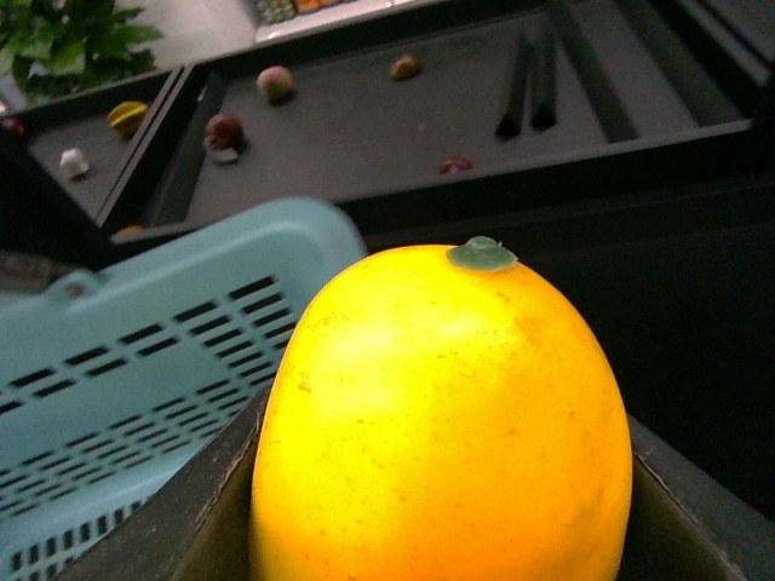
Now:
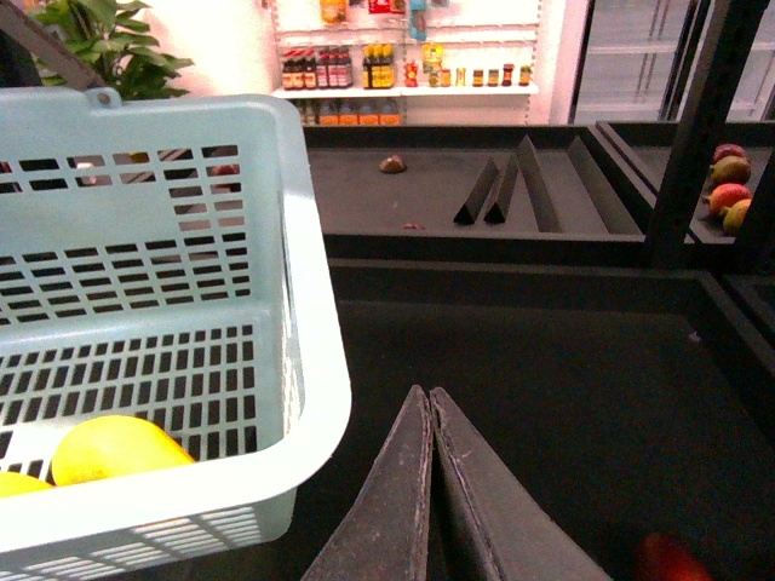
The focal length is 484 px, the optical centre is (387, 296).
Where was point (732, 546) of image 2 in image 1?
out of view
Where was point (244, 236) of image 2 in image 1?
hidden
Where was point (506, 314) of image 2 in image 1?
[588, 256]
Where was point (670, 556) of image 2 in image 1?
out of view
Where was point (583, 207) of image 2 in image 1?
[648, 79]
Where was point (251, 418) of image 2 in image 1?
hidden
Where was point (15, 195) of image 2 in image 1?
[23, 408]
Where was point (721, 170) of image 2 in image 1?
out of view
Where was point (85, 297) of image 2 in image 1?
[144, 448]
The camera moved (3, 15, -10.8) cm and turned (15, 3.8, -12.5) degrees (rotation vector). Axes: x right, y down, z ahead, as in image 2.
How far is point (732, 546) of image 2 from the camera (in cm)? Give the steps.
In image 1: out of view, so can't triangulate
Depth by eye ≈ 46.2 cm
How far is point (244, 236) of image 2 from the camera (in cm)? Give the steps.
In image 1: hidden, so can't triangulate
Depth by eye ≈ 41.1 cm
